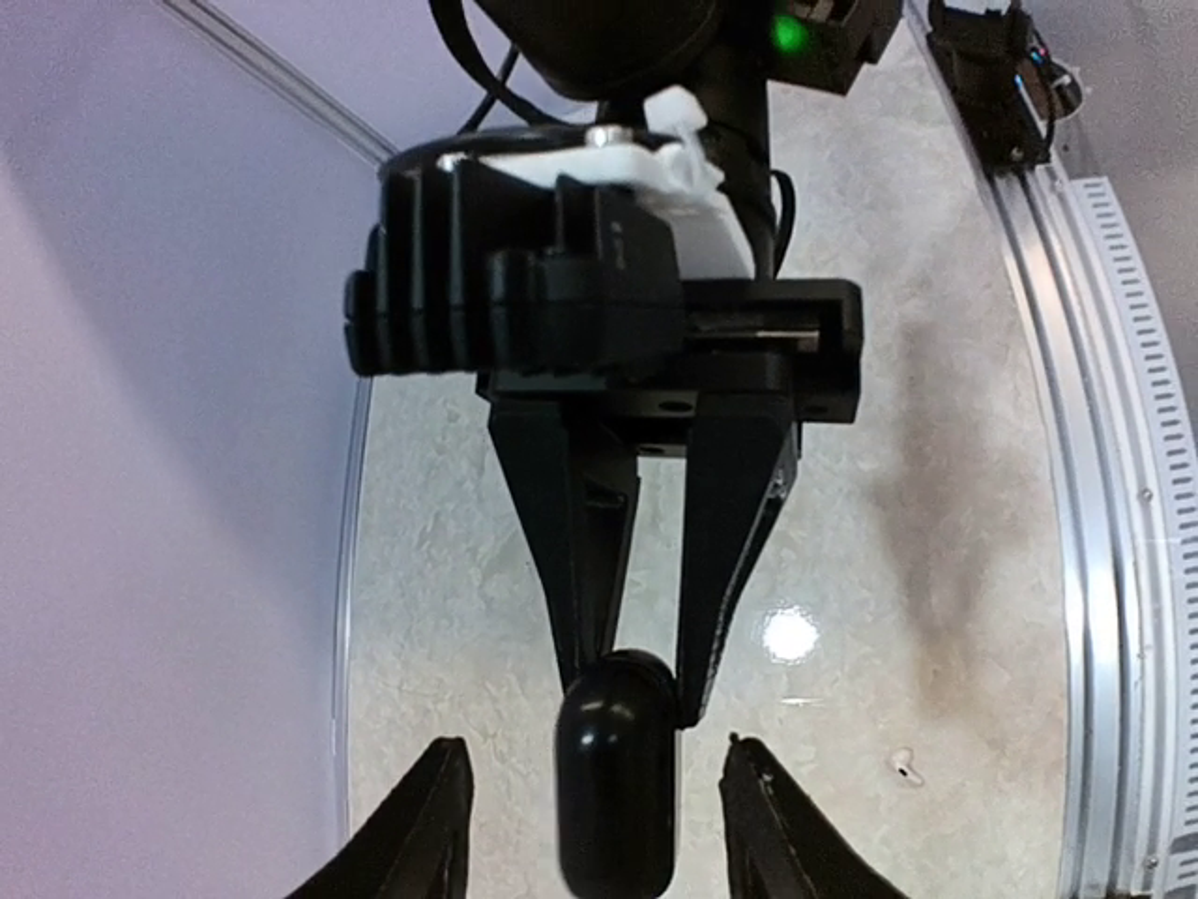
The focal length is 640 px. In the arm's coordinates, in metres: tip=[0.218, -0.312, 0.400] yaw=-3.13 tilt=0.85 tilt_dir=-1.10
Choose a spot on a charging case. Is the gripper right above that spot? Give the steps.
Charging case: pixel (616, 789)
Where the gripper would land: (842, 657)
Offset right in the picture ≈ -0.011 m
Offset up in the picture ≈ -0.011 m
Picture right, in the arm's axes = (cos(yaw), sin(yaw)) = (cos(-3.13), sin(-3.13)) = (-1.000, -0.012)
Picture up, in the arm's axes = (-sin(yaw), cos(yaw)) = (0.012, -1.000)
Move = offset right * picture right + offset up * picture up = -0.011 * (-1.000, -0.012) + (-0.011) * (0.012, -1.000) = (0.011, 0.011) m
Target = tip + move = (0.218, -0.312) + (0.011, 0.011) = (0.229, -0.301) m
Length of the move = sqrt(0.011^2 + 0.011^2) = 0.016 m
Lined up (within 0.02 m)? 0.016 < 0.02, so yes
